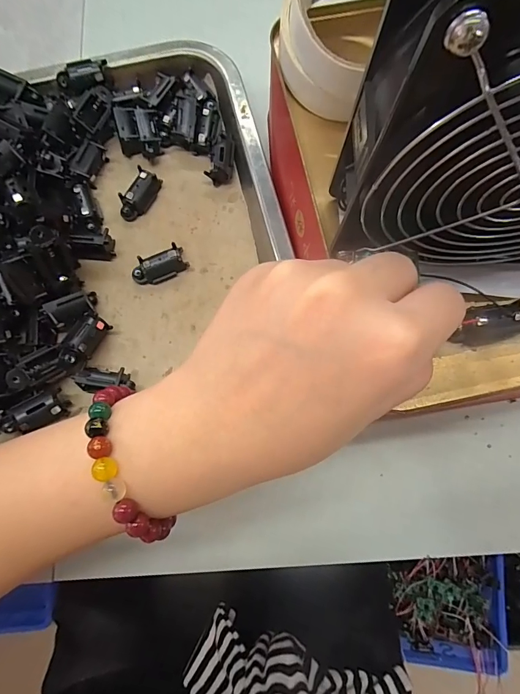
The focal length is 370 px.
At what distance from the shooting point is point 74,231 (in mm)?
246

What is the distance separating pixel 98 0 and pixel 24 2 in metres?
0.060

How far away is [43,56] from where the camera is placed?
0.954 ft

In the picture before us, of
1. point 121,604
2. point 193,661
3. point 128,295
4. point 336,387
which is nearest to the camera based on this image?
point 336,387

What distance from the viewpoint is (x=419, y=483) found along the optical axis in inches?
9.15

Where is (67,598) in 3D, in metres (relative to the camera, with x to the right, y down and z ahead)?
(-0.202, 0.264, 0.394)

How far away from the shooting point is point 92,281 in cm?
25.1

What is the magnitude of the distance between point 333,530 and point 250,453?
132 millimetres

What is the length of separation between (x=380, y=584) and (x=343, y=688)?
0.114m

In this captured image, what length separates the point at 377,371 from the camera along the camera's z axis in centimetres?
10.8

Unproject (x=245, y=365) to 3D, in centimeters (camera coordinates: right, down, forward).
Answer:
(-0.5, 0.6, 12.1)

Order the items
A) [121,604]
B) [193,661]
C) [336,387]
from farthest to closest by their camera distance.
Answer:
[121,604]
[193,661]
[336,387]

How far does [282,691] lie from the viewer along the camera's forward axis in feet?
0.746

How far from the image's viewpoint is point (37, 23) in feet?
0.976

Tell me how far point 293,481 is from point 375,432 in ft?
0.194

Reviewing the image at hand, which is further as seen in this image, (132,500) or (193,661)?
(193,661)

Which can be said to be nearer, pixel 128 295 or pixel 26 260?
pixel 26 260

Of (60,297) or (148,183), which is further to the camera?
(148,183)

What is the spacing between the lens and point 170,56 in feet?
0.863

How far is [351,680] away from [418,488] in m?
0.226

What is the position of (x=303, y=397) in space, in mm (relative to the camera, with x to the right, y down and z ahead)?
(13, 16, 115)

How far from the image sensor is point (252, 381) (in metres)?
0.121

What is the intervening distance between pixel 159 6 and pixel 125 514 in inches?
14.66
